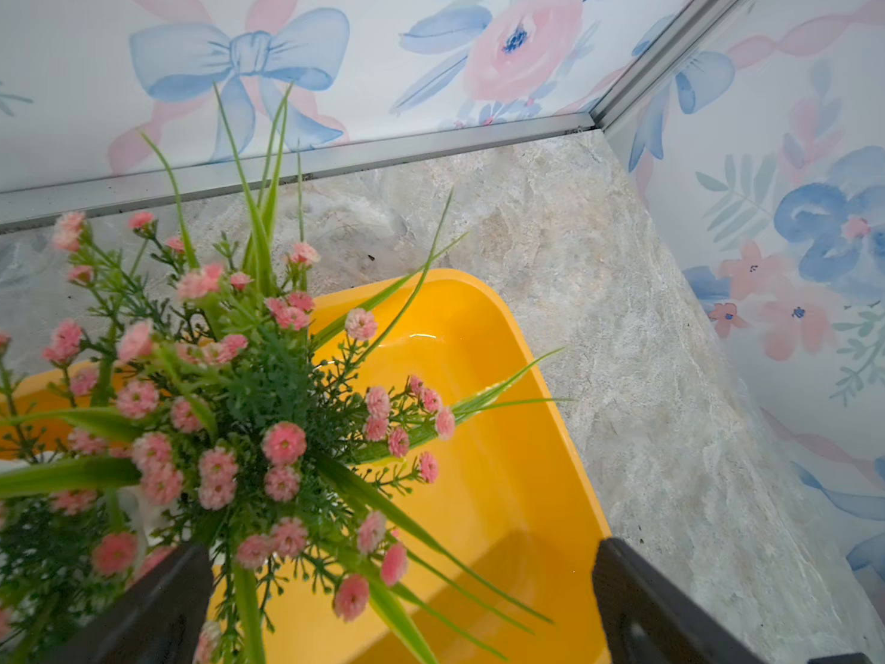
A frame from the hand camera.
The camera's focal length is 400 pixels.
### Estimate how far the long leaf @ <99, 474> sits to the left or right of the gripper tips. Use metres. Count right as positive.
-0.088

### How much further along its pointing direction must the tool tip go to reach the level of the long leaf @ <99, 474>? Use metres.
0.023

